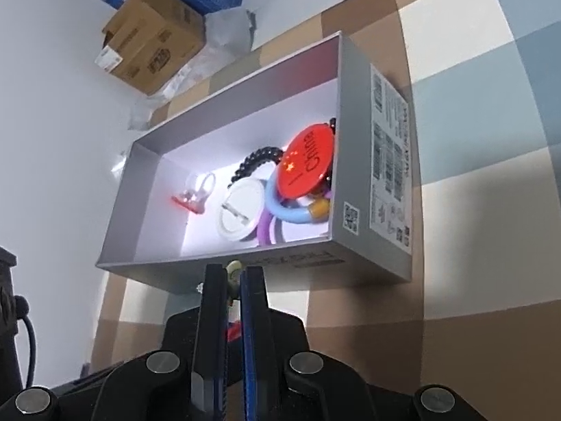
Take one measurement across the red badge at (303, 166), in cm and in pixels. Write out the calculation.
Physical span ≈ 4.2 cm
Opposite edges: (290, 199), (323, 123)
Span in pixels = √((323 - 290)² + (199 - 123)²) = 83 px
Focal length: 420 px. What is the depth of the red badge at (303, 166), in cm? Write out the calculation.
Depth = focal length · physical span / span in pixels = 420 · 4.2 / 83 = 21.3 cm
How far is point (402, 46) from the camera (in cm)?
22.8
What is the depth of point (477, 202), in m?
0.159
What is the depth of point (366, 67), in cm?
18.1
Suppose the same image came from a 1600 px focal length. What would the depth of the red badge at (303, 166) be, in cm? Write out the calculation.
Depth = focal length · physical span / span in pixels = 1600 · 4.2 / 83 = 81.0 cm
